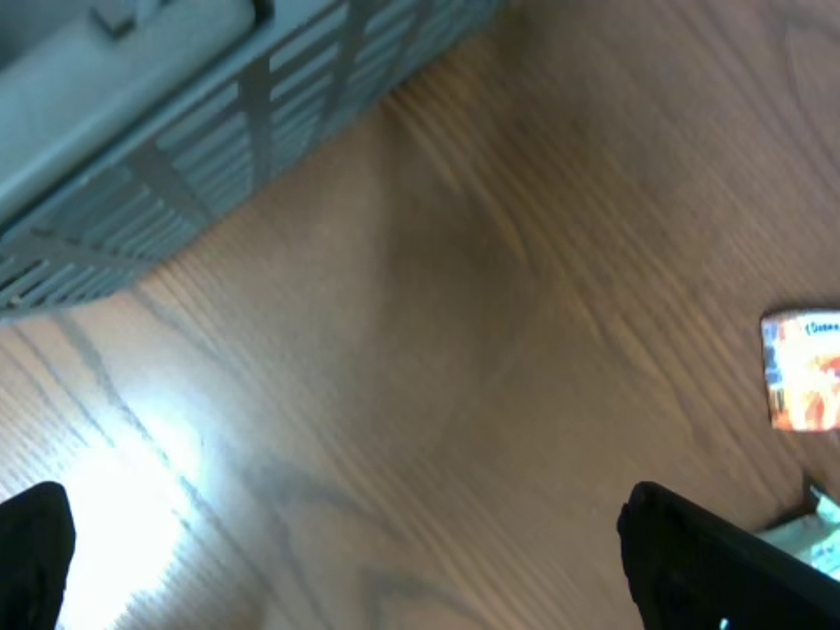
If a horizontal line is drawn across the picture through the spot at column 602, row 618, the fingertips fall above it.
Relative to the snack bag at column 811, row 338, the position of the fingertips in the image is lower.
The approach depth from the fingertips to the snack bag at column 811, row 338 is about 9.5in.
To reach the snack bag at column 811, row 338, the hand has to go right.
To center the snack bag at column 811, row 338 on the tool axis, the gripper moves 11.6in right and 3.8in down.
